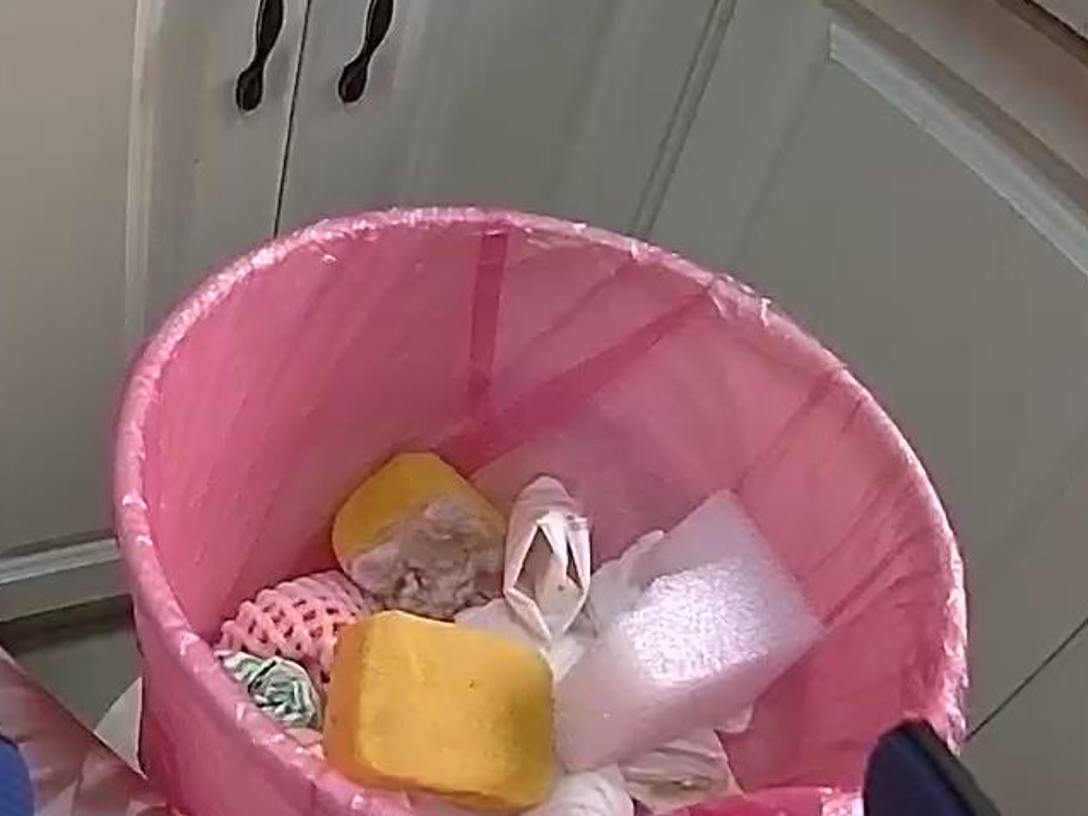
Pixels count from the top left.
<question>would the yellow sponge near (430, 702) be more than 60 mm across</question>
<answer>No.</answer>
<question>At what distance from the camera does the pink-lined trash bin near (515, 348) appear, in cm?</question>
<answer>39.0 cm.</answer>
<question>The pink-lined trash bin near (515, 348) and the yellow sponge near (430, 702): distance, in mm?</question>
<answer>150 mm.</answer>
